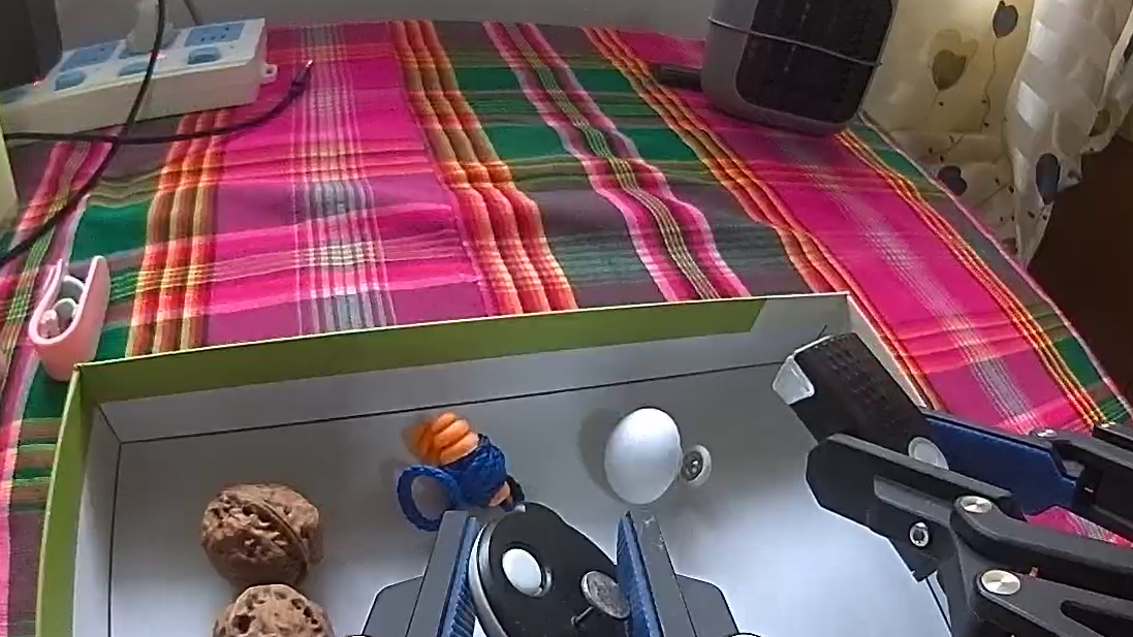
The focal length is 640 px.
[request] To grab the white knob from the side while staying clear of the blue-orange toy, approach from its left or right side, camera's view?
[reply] Right
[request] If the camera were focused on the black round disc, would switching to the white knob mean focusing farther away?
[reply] Yes
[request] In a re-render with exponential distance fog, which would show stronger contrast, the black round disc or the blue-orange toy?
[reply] The black round disc
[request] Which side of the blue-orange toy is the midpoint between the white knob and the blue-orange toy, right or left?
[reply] Right
